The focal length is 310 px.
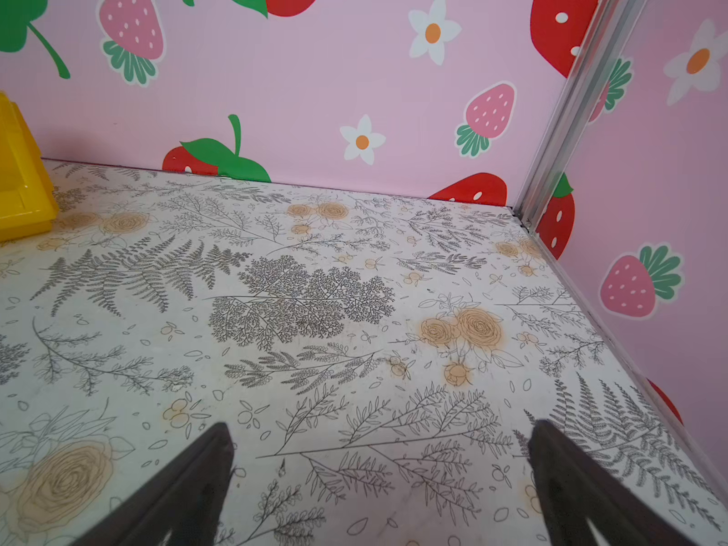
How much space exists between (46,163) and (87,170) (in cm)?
5.3

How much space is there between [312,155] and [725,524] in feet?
1.632

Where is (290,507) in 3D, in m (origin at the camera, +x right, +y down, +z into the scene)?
(-0.038, 0.115, 0.166)

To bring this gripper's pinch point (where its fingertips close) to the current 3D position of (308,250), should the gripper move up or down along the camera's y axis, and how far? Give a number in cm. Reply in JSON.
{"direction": "up", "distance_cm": 7.1}

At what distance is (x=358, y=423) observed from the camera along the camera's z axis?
7.87 inches

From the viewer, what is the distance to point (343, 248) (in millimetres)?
335

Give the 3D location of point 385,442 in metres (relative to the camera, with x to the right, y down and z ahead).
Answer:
(0.014, 0.099, 0.193)

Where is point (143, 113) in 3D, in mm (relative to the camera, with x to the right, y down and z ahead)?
(-288, -196, 414)

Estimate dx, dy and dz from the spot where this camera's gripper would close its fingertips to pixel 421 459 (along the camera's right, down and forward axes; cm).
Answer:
(3.1, 5.8, 9.2)

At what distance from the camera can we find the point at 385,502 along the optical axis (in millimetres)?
170

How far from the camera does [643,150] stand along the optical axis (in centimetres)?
30.3

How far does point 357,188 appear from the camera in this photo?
0.474m

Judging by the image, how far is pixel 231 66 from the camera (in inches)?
15.03

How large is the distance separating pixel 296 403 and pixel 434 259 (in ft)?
0.663

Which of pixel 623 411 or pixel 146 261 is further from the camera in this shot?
pixel 146 261

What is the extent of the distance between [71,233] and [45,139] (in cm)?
23.7

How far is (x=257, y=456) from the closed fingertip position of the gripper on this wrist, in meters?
0.119

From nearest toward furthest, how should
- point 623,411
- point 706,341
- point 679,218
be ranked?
1. point 623,411
2. point 706,341
3. point 679,218

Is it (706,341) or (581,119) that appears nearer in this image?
(706,341)

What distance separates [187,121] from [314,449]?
42.4cm

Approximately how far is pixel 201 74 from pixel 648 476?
1.834ft

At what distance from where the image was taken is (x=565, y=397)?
226 mm

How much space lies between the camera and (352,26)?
1.171 feet

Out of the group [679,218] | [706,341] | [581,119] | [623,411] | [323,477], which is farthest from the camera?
[581,119]

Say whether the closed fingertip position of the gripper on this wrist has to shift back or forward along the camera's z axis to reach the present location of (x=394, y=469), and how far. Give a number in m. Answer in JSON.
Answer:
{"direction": "forward", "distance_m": 0.087}

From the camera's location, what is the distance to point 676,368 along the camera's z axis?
0.265m

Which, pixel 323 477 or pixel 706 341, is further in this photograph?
pixel 706 341
